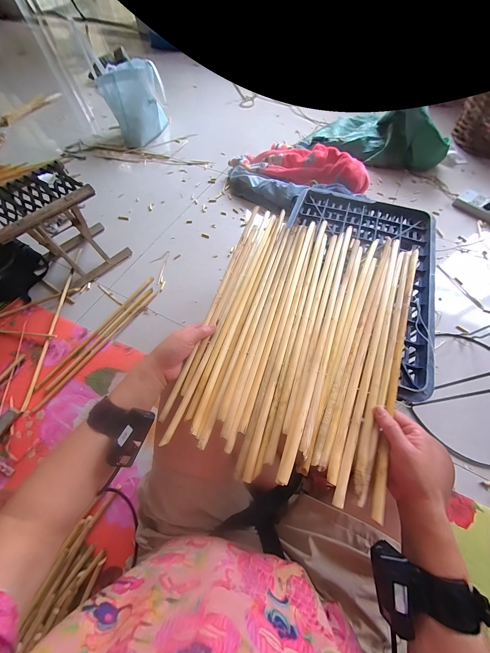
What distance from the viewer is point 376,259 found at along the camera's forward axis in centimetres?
45.9

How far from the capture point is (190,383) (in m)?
0.354

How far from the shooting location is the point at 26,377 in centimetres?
63.5

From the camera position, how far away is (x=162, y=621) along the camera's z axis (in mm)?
192

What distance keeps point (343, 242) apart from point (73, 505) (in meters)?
0.616

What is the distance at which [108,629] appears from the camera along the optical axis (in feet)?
0.626

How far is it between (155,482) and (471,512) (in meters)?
0.686

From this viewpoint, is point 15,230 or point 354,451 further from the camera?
point 15,230

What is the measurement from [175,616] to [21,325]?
86.8 cm

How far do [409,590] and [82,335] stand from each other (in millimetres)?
876

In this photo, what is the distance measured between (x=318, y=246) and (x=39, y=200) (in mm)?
788

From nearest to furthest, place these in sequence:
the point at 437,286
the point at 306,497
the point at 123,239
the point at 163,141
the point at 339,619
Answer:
the point at 339,619, the point at 306,497, the point at 437,286, the point at 123,239, the point at 163,141

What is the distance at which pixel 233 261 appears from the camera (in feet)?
1.433

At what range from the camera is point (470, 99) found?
109.8 cm

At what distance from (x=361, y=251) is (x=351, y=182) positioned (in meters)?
0.617

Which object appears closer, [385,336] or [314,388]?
[314,388]

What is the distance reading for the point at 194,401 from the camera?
13.43 inches

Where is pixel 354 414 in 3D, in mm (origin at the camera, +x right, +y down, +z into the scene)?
(160, 128, 320)

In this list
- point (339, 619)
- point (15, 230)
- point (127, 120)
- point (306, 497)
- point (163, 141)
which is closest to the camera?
point (339, 619)

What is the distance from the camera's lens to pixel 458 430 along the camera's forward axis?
2.164 ft

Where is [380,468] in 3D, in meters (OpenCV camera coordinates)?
(0.176, 0.184, 0.285)

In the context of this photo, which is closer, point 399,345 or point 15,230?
point 399,345

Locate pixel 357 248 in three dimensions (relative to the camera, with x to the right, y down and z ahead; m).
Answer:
(0.240, -0.167, 0.468)
